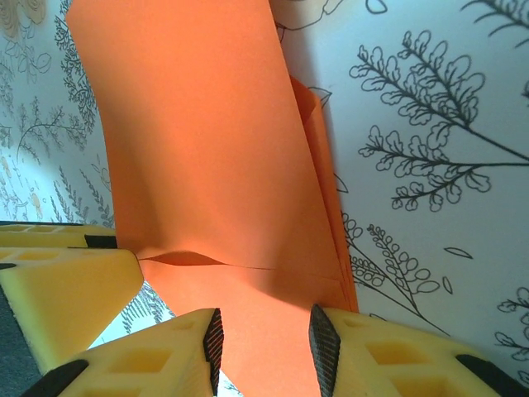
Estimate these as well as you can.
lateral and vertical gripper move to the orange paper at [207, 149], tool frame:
Shift 1.9 cm left and 4.4 cm up.
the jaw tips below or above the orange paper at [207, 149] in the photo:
Below.
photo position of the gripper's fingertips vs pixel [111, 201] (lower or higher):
Lower.
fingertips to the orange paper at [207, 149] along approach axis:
1 inch.
